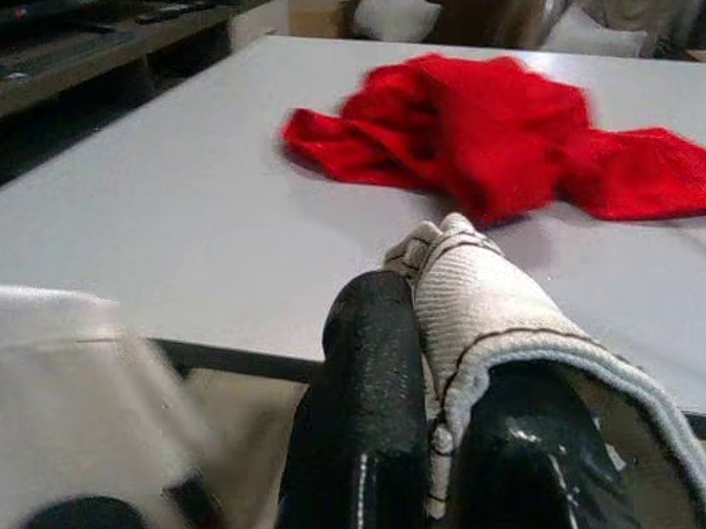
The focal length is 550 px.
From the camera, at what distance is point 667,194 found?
0.362m

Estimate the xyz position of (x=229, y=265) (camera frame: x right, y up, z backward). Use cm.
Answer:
(-7.0, -0.1, -31.5)

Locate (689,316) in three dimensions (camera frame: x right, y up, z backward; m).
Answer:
(0.170, -0.027, -0.266)

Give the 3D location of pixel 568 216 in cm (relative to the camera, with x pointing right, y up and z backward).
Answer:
(14.3, 3.2, -35.5)

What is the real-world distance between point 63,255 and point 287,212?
136 millimetres

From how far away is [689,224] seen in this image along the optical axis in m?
0.341

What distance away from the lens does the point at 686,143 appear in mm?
427

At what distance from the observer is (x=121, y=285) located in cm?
29.9

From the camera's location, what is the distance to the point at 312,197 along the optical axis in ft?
1.268

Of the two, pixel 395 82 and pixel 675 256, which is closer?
pixel 675 256

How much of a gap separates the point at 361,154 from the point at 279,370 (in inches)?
7.47

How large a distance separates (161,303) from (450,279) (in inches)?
9.32

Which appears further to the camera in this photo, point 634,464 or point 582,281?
point 582,281

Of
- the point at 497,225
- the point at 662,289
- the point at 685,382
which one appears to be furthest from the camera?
the point at 497,225

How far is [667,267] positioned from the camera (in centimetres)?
30.2

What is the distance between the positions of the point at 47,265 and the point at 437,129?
246mm

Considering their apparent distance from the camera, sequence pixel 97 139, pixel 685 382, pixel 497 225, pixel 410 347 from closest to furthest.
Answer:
pixel 410 347 < pixel 685 382 < pixel 497 225 < pixel 97 139

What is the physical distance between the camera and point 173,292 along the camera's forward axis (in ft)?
0.964

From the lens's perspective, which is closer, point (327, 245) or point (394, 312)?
point (394, 312)

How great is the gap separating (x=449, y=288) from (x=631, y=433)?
0.029 meters

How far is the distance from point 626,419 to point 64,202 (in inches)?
15.86

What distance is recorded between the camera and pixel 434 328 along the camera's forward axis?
0.231 feet

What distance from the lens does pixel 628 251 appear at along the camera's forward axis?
318mm
